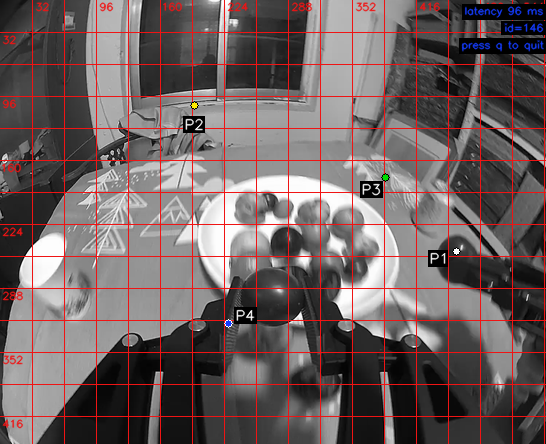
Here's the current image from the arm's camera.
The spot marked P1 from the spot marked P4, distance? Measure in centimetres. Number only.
16.1
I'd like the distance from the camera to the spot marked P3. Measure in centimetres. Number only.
49.4
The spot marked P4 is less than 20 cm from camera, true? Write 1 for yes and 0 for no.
1
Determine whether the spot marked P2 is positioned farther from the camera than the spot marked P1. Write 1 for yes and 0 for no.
1
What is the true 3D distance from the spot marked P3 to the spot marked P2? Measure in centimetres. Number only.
112.9
